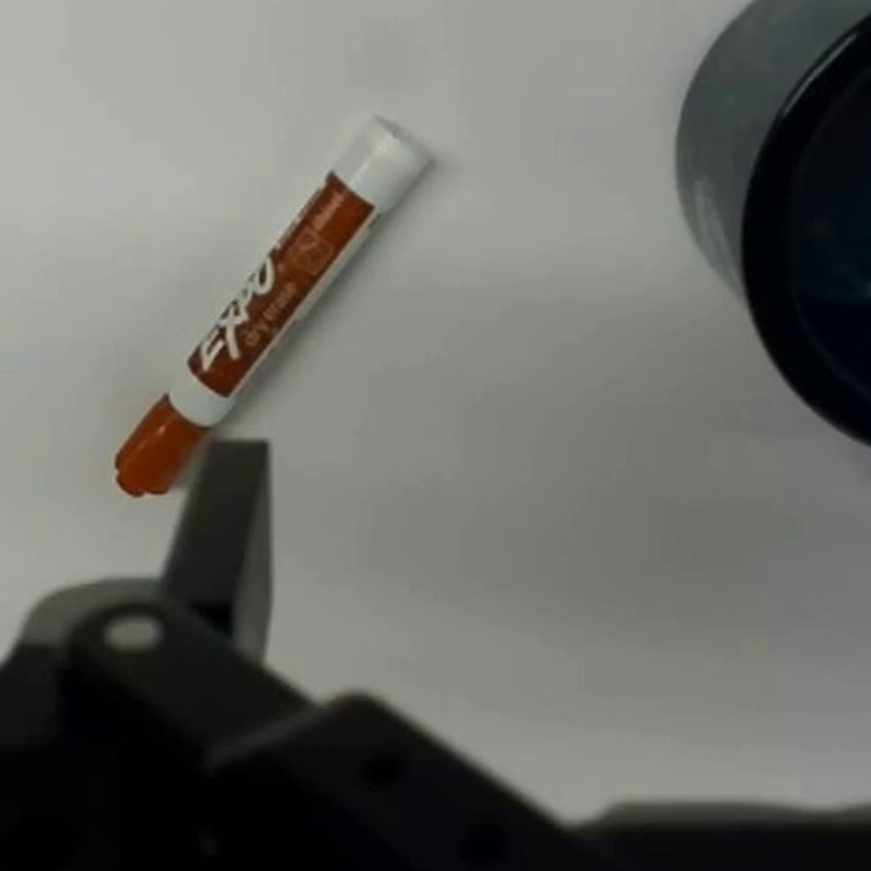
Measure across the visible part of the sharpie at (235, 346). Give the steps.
Actual size ≈ 12.1 cm
Opposite edges: (120, 490), (407, 134)
Size in pixels = √((407 - 120)² + (490 - 134)²) = 457 px
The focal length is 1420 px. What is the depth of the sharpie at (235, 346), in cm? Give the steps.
Distance from the camera = focal length · actual size / size in pixels = 1420 · 12.1 / 457 = 37.6 cm
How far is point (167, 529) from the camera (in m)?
0.395
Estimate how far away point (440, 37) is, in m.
0.355
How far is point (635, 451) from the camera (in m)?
0.389
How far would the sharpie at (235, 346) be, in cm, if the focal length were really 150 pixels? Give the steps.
Distance from the camera = focal length · actual size / size in pixels = 150 · 12.1 / 457 = 4.0 cm
